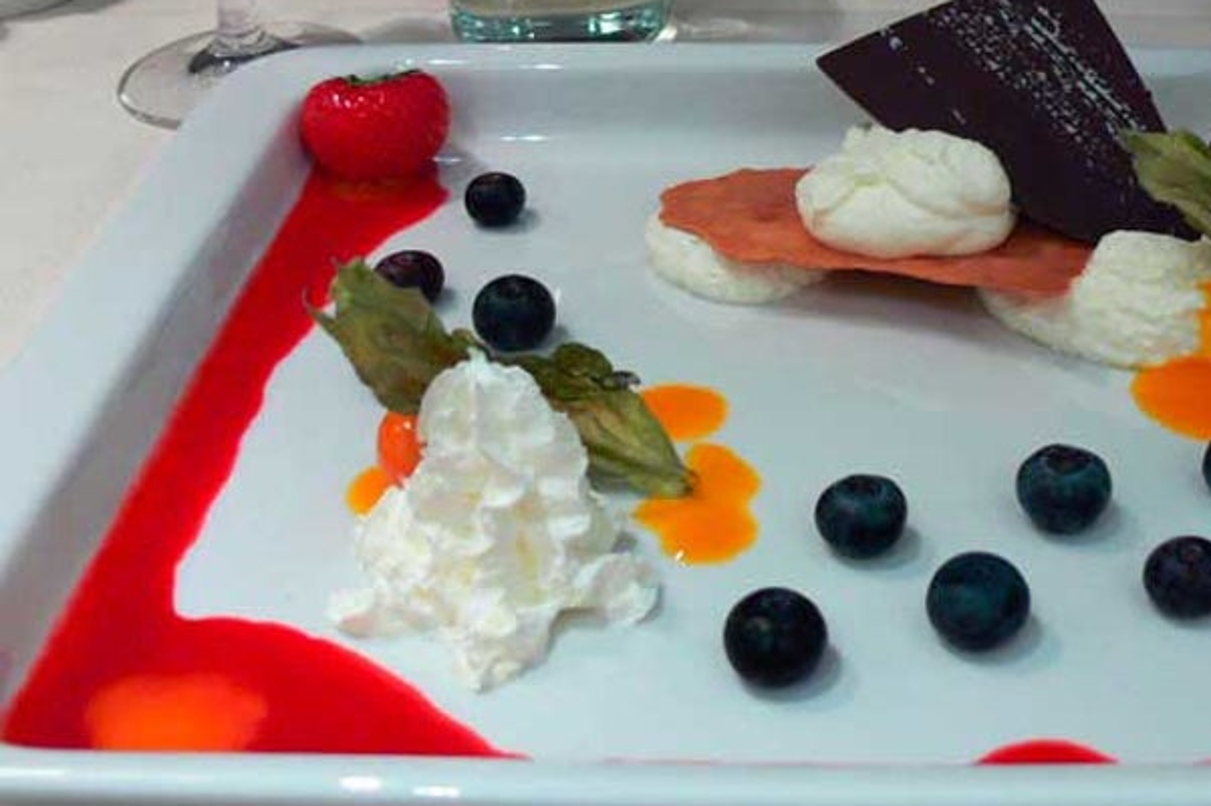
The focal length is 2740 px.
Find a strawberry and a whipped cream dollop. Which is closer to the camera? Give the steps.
Strawberry: pixel (375, 125), depth ≈ 53.3 cm
Whipped cream dollop: pixel (490, 532), depth ≈ 42.2 cm
Comparison: 42.2 < 53.3
Closer: whipped cream dollop
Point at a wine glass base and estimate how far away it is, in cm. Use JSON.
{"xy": [202, 69], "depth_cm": 58.6}
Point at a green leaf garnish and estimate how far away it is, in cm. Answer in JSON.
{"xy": [565, 377], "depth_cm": 45.7}
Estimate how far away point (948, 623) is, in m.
0.419
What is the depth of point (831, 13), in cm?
62.9
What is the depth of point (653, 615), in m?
0.428
